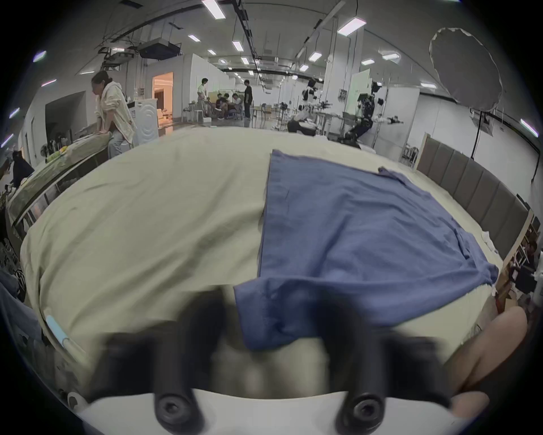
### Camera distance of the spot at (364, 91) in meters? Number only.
2.52

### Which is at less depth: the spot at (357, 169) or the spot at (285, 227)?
spot at (285, 227)

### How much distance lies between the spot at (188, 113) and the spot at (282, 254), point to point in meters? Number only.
6.89

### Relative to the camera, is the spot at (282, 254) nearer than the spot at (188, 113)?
yes

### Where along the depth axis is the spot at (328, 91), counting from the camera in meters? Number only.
4.46

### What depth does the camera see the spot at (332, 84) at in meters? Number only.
4.27

